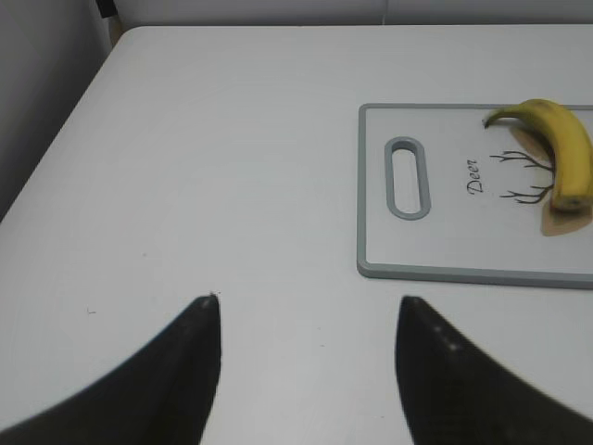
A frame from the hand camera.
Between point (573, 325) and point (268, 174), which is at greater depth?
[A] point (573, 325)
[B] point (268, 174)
[B] point (268, 174)
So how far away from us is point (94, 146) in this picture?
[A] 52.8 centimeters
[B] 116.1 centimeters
[A] 52.8 centimeters
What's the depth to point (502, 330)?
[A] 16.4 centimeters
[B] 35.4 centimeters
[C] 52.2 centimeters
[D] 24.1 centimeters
[B] 35.4 centimeters
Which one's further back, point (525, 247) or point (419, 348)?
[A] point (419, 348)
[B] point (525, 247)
[B] point (525, 247)
